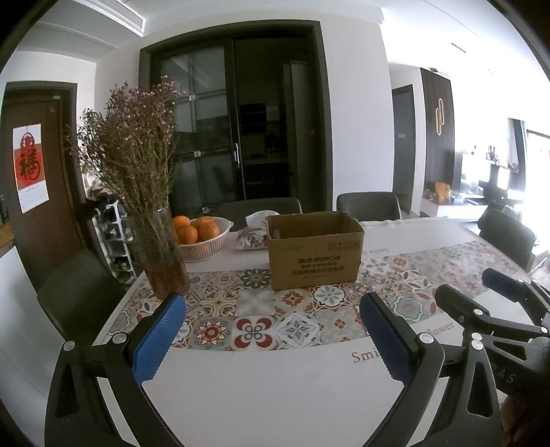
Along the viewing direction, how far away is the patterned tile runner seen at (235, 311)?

~473 mm

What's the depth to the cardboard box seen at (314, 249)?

~483 mm

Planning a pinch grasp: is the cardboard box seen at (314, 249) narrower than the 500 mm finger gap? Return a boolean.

true

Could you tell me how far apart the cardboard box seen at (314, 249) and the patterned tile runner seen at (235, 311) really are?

~235 mm

